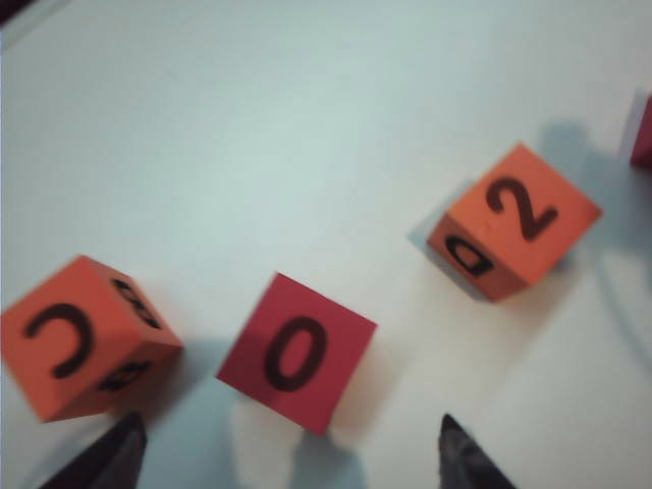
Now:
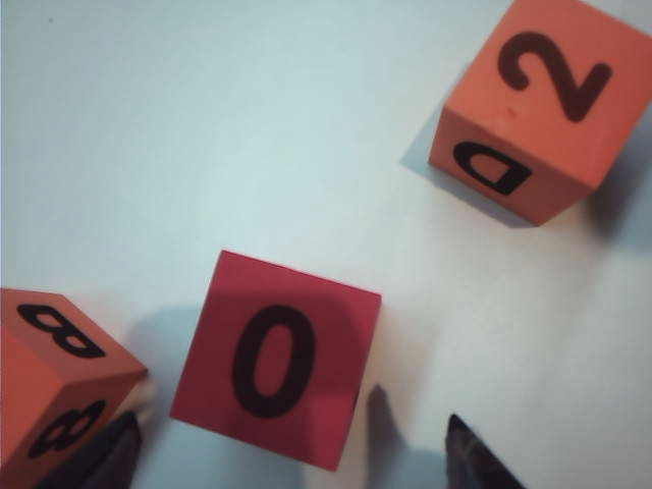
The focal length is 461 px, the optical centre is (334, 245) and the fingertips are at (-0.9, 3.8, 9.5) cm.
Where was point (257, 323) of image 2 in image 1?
[289, 326]
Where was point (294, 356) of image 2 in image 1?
[310, 353]
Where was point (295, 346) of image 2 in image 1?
[312, 347]
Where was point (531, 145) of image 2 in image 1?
[496, 249]
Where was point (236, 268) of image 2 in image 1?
[284, 286]
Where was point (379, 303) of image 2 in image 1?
[375, 330]
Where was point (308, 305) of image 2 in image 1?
[327, 321]
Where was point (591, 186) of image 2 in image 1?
[529, 284]
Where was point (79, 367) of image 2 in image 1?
[149, 331]
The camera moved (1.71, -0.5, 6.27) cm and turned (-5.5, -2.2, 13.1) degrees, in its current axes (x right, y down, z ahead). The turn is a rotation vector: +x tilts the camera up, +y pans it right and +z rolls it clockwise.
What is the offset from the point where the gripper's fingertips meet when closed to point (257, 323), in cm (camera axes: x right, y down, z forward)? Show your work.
In image 1: (289, 326)
Lens distortion: small
With the camera's turn undone = (289, 326) rotated by (5.5, 2.2, -13.1) degrees = (321, 287)
Parallax in x = 321 - 257 = 64 px
Pixels from centre = 321 - 334 = -13 px
Depth = (focal length * move right - pixels from centre * move ahead) / parallax = (461 * 1.71 - (-13) * 6.27) / 64 = (788.31 - (-81.51)) / 64 = 869.82 / 64 = 13.6 cm
Right of the camera = (x - centre x) * depth / focal length = (257 - 334) * 13.6 / 461 = -2.3 cm
Down from the camera = (y - centre y) * depth / focal length = (323 - 245) * 13.6 / 461 = 2.3 cm
From the fingertips = (right, down, depth) - fingertips = (-2.3, 2.3, 13.6) - (-0.9, 3.8, 9.5) = (-1.4, -1.5, 4.1) cm
Would the fingertips close on that exact spot? no
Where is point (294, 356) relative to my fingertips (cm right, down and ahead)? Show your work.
In image 1: (310, 353)
Lens distortion: small
With the camera's turn undone = (310, 353) rotated by (5.5, 2.2, -13.1) degrees = (348, 308)
Parallax in x = 348 - 294 = 54 px
Pixels from centre = 348 - 334 = 14 px
Depth = (focal length * move right - pixels from centre * move ahead) / parallax = (461 * 1.71 - 14 * 6.27) / 54 = (788.31 - 87.78) / 54 = 700.53 / 54 = 13.0 cm
Right of the camera = (x - centre x) * depth / focal length = (294 - 334) * 13.0 / 461 = -1.1 cm
Down from the camera = (y - centre y) * depth / focal length = (356 - 245) * 13.0 / 461 = 3.1 cm
From the fingertips = (right, down, depth) - fingertips = (-1.1, 3.1, 13.0) - (-0.9, 3.8, 9.5) = (-0.2, -0.7, 3.5) cm
Would the fingertips close on that exact spot? no
